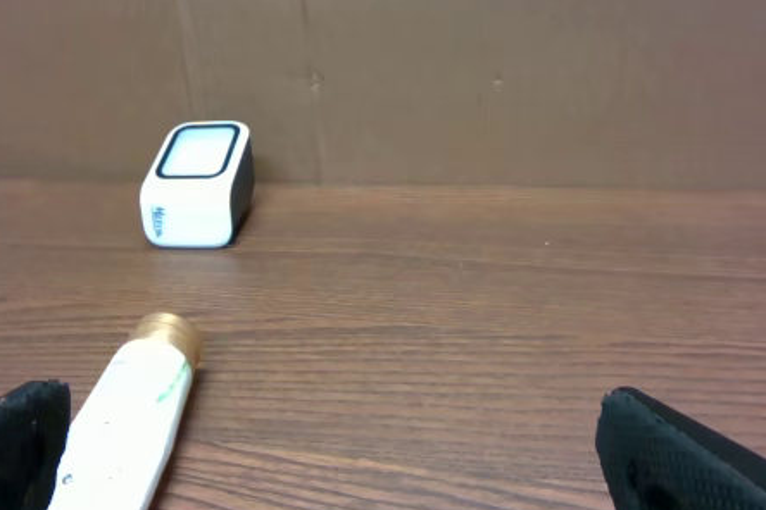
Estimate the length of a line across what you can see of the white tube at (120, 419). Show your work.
Real span: about 5.6 cm
Endpoints: (81, 408), (174, 436)
Span in pixels = sqrt((174 - 81)^2 + (436 - 408)^2) = 97 px
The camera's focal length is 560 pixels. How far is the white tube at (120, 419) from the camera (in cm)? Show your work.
Depth = focal length * real span / span in pixels = 560 * 5.6 / 97 = 32.3 cm
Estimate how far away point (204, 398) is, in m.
0.358
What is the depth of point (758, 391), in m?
0.330
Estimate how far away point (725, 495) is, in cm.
6.5
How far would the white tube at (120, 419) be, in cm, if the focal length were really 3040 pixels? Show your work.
Depth = focal length * real span / span in pixels = 3040 * 5.6 / 97 = 175.5 cm
